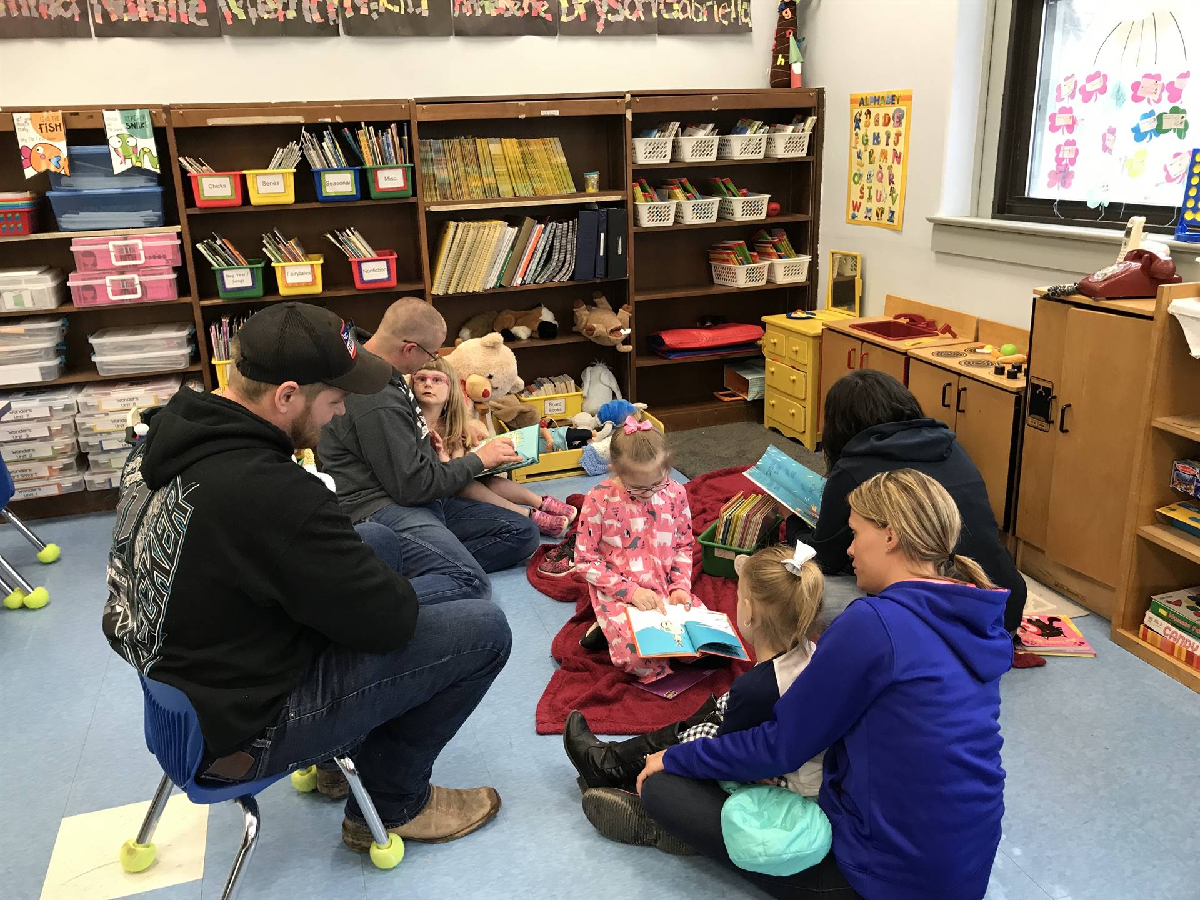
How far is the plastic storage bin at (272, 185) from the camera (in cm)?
398.4
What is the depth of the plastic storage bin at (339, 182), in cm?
405.9
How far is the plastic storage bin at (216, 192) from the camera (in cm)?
392.4
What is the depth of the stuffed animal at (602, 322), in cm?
465.6
